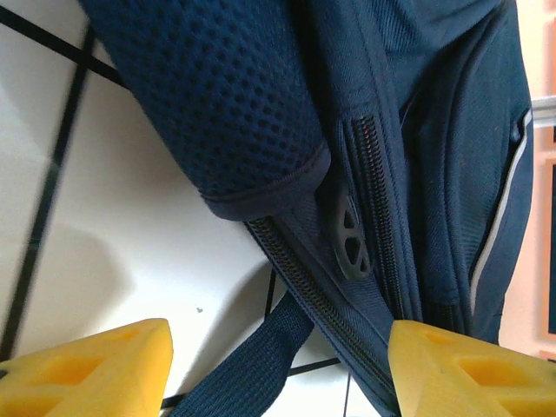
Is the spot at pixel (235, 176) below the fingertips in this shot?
No.
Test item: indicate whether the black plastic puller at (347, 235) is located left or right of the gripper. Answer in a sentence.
Aligning the TCP with the black plastic puller at (347, 235) requires a shift to the right.
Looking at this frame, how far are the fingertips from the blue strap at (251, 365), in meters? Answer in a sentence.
The straight-line distance between the gripper tips and the blue strap at (251, 365) is 0.041 m.
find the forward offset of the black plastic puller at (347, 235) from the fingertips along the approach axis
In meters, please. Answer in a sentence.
The black plastic puller at (347, 235) lies ahead of the gripper tips, along the gripper axis, by 0.018 m.
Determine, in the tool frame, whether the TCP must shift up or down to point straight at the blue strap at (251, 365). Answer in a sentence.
In gripper coordinates, the vertical direction toward the blue strap at (251, 365) is down.
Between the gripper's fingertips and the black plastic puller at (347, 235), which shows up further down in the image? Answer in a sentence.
The gripper's fingertips are further down in the image.
